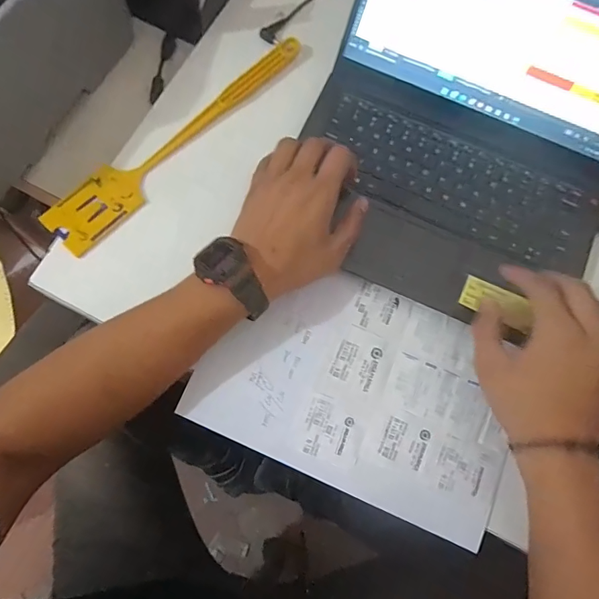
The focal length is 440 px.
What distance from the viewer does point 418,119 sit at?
502 millimetres

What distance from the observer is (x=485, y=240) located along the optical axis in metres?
0.46

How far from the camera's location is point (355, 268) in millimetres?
450

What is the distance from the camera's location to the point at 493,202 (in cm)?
47.9

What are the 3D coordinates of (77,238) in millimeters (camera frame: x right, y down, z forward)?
(-222, -60, 426)

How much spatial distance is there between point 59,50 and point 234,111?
0.581 ft

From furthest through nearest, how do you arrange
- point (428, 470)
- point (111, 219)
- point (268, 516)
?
point (268, 516) > point (111, 219) > point (428, 470)

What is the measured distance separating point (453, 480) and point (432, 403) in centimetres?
7.1

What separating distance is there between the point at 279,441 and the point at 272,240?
18.3 centimetres

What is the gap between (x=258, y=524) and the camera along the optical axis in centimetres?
101.9

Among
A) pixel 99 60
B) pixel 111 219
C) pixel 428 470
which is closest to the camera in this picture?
pixel 428 470

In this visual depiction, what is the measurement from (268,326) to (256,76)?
0.28 metres

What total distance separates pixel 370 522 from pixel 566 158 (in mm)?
598

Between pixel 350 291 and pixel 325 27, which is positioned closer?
pixel 350 291

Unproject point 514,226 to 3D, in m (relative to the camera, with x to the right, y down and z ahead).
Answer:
(0.216, -0.072, 0.471)

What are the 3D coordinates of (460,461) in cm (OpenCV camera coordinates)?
(14.6, 15.0, 40.3)

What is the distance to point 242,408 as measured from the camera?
39.8 centimetres

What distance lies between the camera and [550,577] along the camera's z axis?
33.7 centimetres

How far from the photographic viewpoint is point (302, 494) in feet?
2.93

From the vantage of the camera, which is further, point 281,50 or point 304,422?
point 281,50

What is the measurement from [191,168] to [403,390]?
316mm

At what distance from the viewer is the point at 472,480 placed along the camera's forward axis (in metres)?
0.40

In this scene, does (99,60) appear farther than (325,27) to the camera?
No
